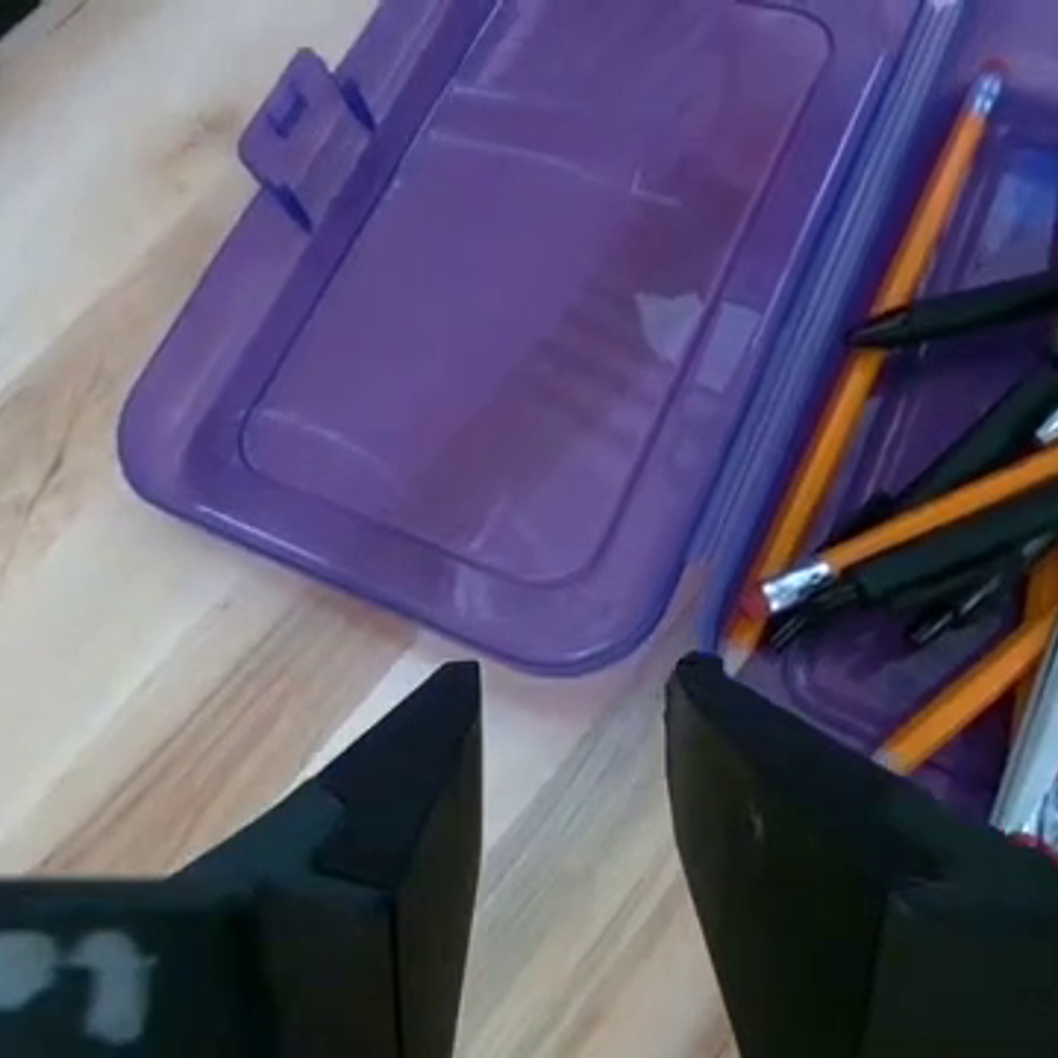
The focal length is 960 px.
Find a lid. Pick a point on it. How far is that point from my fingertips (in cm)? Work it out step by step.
Where the fingertips would meet: at (582, 704), depth ≈ 11.0 cm
Lid: at (445, 395), depth ≈ 24.1 cm
Forward = object depth - fingertip depth = 24.1 - 11.0 = 13.1 cm
Right of the fingertips ≈ -2.2 cm
Down from the fingertips ≈ -5.5 cm
Straight-line distance = sqrt(forward^2 + right^2 + down^2) = sqrt(13.1^2 + (-2.2)^2 + (-5.5)^2) = 14.4 cm
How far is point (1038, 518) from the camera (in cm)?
19.1
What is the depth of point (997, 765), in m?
0.199
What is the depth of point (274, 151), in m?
0.242
